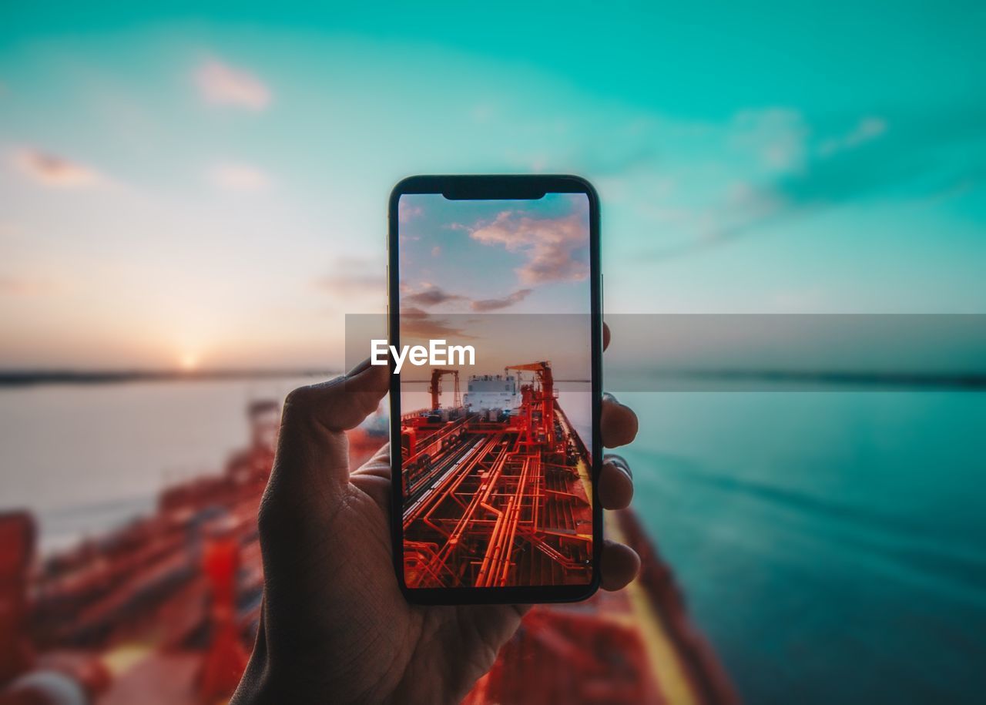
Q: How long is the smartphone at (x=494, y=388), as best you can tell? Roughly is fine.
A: 14 cm
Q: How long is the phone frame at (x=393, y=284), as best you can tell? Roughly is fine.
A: 14 cm
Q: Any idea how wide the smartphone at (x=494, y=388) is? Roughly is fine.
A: 7 cm
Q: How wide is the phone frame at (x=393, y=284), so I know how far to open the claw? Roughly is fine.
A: 7 cm
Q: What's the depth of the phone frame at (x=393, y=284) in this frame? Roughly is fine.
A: 17 cm
